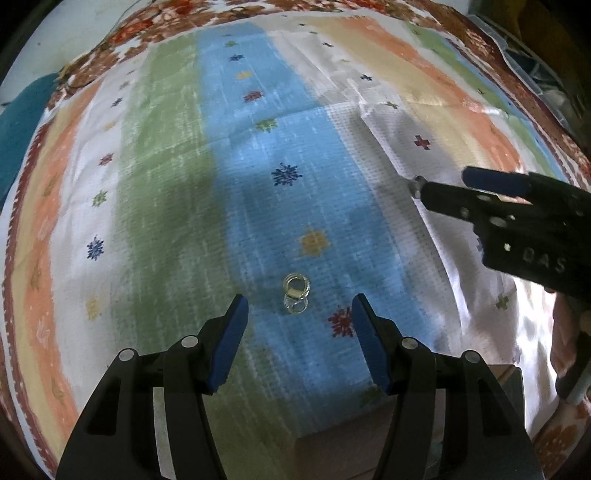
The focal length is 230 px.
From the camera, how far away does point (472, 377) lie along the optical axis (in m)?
0.051

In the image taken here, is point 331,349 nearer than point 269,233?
Yes

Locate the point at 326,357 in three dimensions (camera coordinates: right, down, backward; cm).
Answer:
(1.7, 7.4, -13.3)

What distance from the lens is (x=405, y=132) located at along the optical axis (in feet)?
0.629

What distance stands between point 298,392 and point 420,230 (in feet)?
0.486

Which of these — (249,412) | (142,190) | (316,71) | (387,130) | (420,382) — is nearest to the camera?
(420,382)

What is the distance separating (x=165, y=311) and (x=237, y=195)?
102 mm

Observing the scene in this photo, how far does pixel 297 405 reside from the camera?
12.1 cm

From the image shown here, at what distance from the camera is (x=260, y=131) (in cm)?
18.6

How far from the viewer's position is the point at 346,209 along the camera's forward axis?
166 mm

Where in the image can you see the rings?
(296, 294)

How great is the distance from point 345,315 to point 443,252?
95mm

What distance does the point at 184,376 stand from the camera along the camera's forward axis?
57mm

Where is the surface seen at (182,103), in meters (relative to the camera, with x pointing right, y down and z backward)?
(-0.137, -0.164, -0.201)

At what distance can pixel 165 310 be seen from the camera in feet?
0.443

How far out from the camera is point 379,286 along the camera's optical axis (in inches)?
5.88

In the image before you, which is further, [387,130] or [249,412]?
[387,130]

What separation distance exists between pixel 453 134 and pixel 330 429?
314 millimetres
